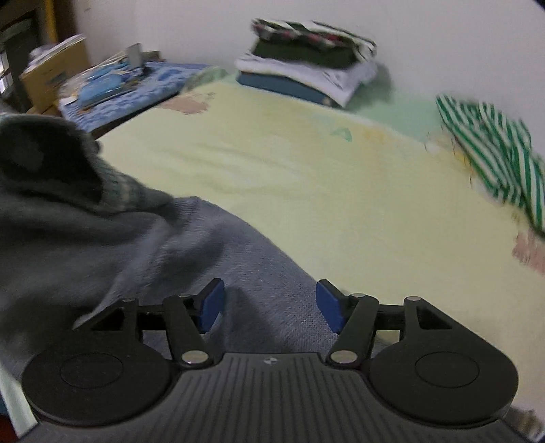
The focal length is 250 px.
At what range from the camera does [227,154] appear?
301mm

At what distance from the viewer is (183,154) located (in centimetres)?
30.3

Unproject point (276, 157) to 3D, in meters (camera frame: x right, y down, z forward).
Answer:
(0.003, -0.080, 0.297)

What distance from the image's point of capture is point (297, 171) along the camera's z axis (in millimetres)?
280

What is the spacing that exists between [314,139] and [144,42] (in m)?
1.102

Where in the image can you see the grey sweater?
(142, 245)

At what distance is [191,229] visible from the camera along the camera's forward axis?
17.9cm

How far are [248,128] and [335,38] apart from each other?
220mm

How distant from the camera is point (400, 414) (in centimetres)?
3.5

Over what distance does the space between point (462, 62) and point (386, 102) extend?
0.220 m

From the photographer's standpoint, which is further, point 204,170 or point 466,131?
point 466,131

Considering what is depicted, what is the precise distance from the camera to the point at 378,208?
242 mm

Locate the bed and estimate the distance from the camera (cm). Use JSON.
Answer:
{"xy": [306, 170], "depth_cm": 28.0}

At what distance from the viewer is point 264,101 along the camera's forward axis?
412 mm

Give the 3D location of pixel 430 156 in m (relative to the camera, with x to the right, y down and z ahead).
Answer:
(0.234, -0.101, 0.314)

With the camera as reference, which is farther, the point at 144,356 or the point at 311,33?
the point at 311,33

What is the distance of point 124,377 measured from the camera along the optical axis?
0.141 feet

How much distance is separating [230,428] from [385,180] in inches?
11.36

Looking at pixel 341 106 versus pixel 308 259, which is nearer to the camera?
pixel 308 259
